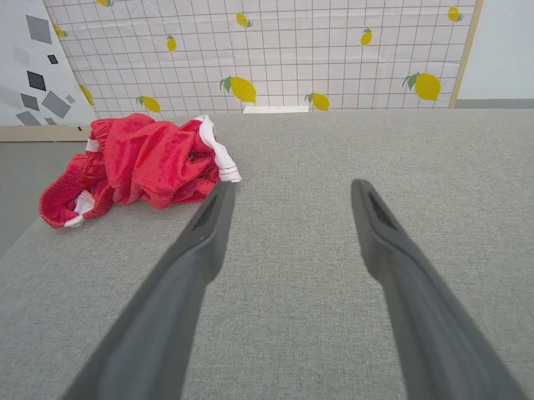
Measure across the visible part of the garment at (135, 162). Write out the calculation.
Actual size ~ 17.3 cm
Endpoints: (57, 179), (223, 145)
Size in the image = sqrt((223 - 57)**2 + (179 - 145)**2) = 169 px
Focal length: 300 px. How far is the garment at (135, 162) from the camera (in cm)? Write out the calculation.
Depth = focal length * actual size / size in the image = 300 * 17.3 / 169 = 30.7 cm
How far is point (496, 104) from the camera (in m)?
1.086
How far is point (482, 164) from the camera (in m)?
0.335
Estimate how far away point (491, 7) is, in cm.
89.6
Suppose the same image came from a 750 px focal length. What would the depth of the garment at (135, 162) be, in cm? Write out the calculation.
Depth = focal length * actual size / size in the image = 750 * 17.3 / 169 = 76.8 cm
